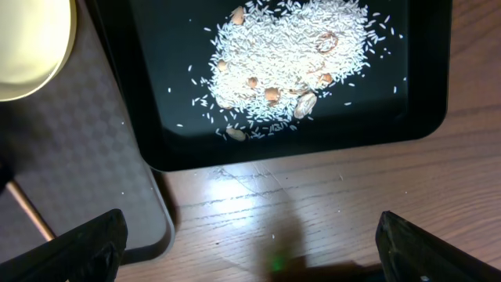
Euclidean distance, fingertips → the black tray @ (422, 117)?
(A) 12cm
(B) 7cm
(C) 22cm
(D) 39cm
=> C
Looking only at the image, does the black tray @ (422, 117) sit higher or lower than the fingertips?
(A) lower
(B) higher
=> B
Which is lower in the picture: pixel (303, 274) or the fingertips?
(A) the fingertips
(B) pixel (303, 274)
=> B
